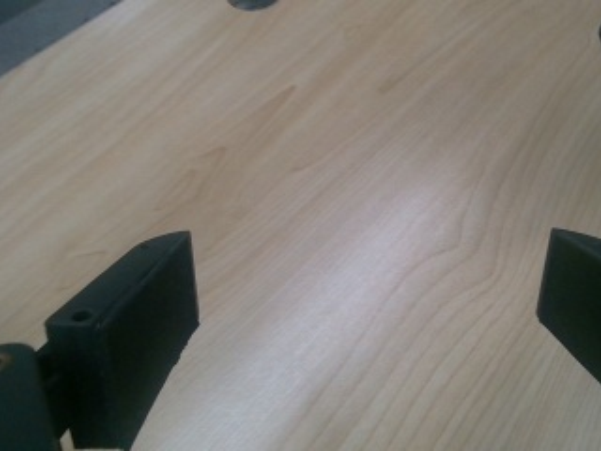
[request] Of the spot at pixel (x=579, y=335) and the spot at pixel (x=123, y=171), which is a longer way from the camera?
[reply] The spot at pixel (x=123, y=171)
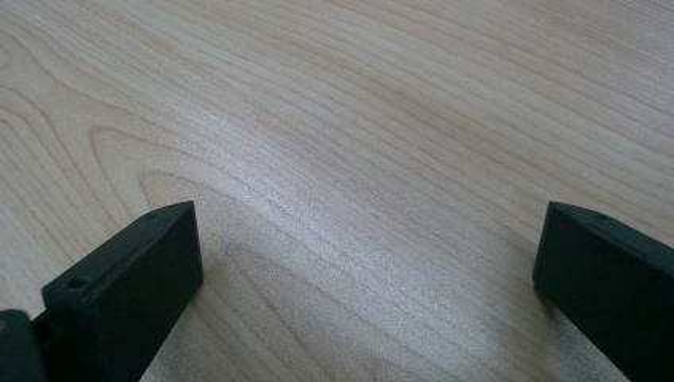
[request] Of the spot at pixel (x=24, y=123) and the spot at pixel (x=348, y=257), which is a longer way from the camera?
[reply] The spot at pixel (x=24, y=123)
